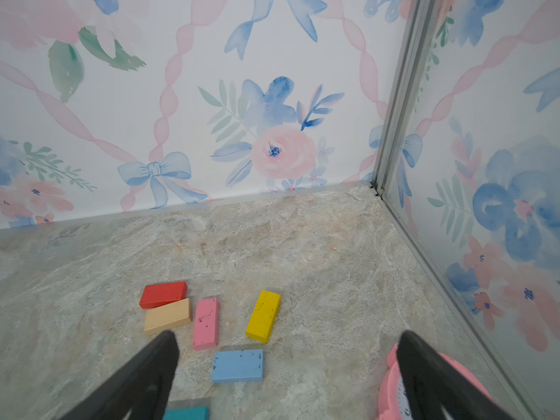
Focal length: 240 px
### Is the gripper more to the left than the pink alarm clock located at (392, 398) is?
yes

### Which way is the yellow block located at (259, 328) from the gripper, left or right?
left

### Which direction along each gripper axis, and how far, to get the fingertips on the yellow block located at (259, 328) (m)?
left 0.042 m / down 0.181 m / forward 0.149 m

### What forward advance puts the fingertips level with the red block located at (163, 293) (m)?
0.198 m

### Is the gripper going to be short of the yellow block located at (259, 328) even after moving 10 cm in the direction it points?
yes

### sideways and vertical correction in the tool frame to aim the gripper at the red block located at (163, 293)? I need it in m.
left 0.190 m / down 0.173 m

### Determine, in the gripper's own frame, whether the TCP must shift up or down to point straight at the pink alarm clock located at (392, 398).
down

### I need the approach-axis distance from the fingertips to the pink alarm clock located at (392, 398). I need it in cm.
7.0 cm

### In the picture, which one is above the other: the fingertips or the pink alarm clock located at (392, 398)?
the fingertips

